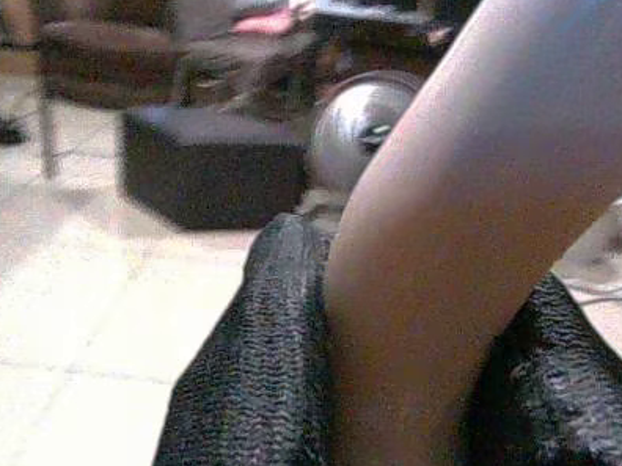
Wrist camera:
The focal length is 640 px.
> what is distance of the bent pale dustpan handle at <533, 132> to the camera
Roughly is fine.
Approx. 6 cm.
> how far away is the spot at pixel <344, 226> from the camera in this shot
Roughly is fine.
Approx. 8 cm.
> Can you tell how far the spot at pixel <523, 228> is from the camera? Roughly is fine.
Approx. 6 cm.
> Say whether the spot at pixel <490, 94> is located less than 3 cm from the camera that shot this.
No.
